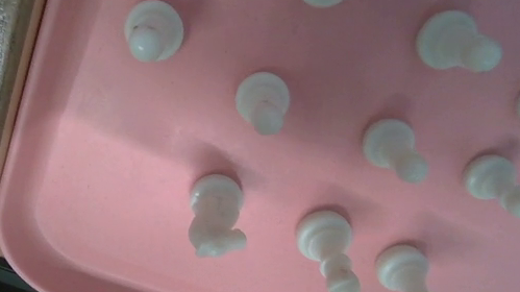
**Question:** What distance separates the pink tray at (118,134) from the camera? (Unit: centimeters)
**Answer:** 12.8 cm

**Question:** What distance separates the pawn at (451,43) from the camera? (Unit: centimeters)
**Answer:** 11.1 cm

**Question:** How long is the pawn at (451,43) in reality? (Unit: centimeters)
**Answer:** 2.2 cm

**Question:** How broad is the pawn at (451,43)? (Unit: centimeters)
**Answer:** 1.5 cm

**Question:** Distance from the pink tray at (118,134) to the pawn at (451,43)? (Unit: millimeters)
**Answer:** 100 mm

